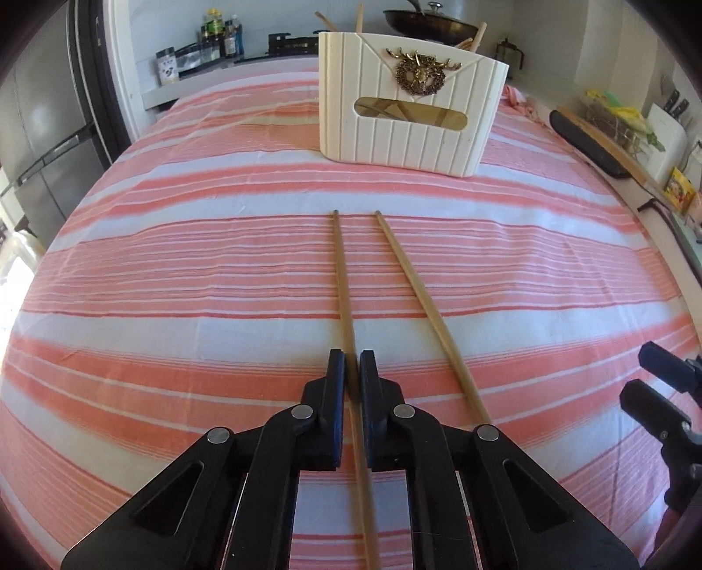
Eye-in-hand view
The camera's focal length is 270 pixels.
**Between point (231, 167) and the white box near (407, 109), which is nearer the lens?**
the white box near (407, 109)

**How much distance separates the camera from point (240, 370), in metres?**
0.119 metres

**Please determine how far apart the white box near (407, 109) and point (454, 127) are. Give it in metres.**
0.043 metres

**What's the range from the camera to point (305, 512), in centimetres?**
8.3 centimetres

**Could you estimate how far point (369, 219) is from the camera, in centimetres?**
18.2 centimetres

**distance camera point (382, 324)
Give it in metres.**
0.136 metres

